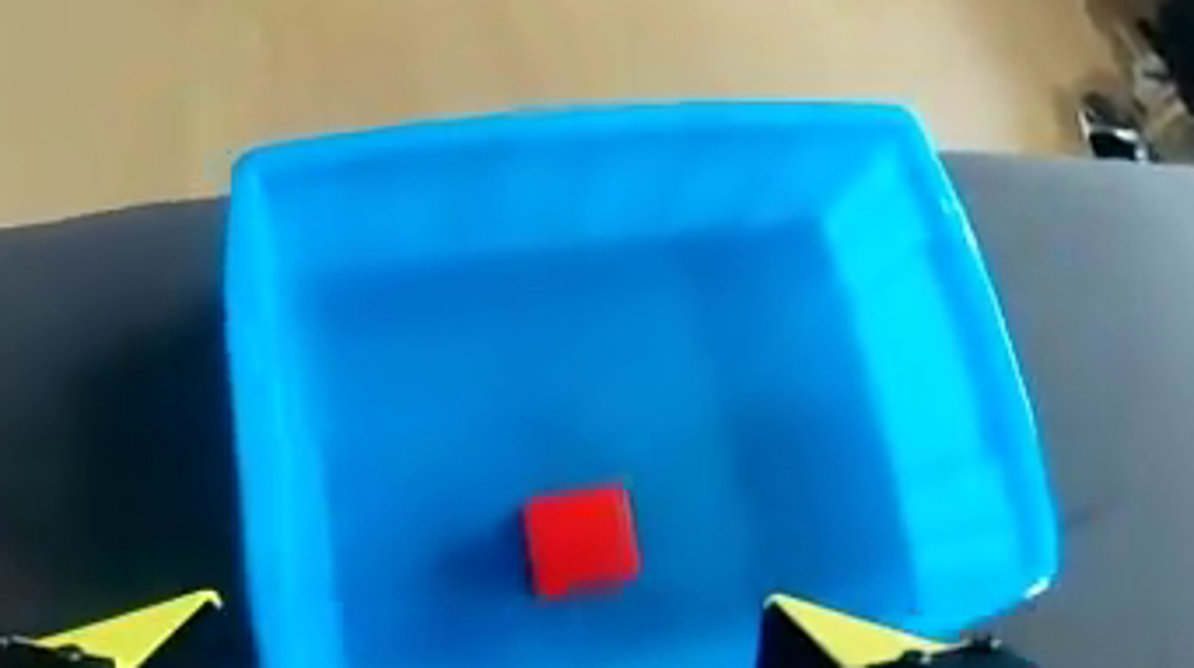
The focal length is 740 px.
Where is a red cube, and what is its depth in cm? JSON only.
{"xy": [582, 547], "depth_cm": 20.1}
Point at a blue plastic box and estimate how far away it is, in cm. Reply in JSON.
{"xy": [723, 313], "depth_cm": 26.2}
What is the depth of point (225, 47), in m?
1.17
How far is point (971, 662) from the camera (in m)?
0.07
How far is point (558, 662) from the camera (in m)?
0.22
